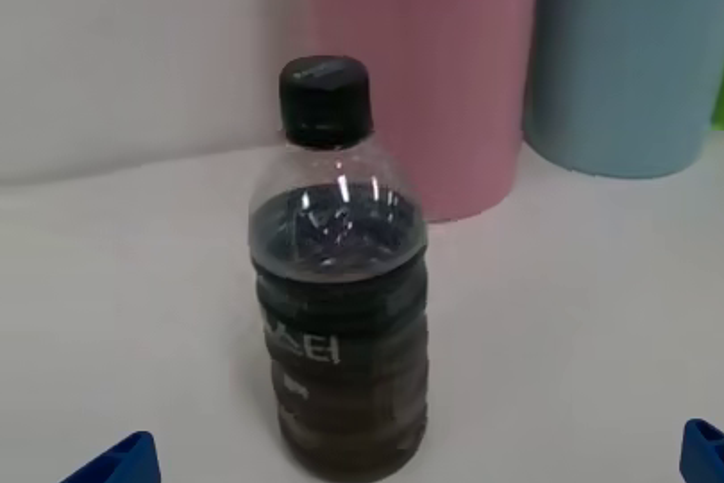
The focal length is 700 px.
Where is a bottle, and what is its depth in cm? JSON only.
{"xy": [338, 254], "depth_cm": 24.6}
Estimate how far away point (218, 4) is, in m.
0.511
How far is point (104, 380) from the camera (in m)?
0.370
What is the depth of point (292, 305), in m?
0.256
